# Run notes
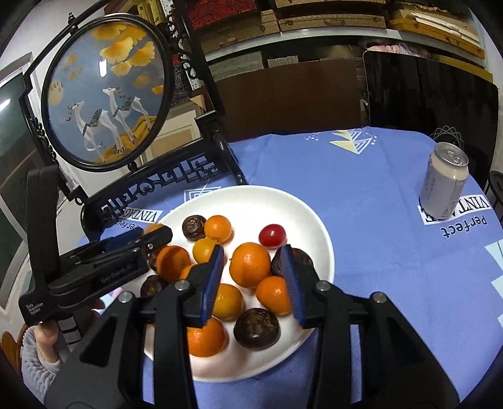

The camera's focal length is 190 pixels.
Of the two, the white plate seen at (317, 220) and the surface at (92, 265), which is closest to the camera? the surface at (92, 265)
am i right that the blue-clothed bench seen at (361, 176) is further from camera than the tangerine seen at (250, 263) yes
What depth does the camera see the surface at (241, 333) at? 135 mm
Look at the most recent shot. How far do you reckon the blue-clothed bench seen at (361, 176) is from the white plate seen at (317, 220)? 145 mm
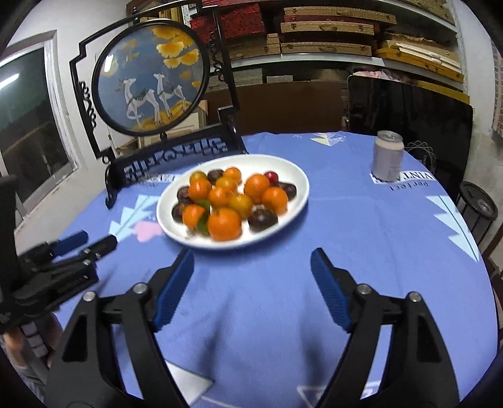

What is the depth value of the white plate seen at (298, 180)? 315 mm
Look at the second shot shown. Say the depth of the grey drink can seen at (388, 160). 292 mm
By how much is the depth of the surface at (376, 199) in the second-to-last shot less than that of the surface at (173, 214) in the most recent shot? 56 mm
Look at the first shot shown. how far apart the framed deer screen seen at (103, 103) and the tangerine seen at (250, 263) 351 mm
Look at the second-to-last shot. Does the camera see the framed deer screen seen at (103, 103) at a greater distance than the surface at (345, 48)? no
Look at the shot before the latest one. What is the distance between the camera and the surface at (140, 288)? 205 mm
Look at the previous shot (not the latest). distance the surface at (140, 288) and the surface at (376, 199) 348 mm
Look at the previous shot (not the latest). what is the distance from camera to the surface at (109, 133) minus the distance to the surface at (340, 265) 81 mm
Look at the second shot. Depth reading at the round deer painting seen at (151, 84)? 351 mm
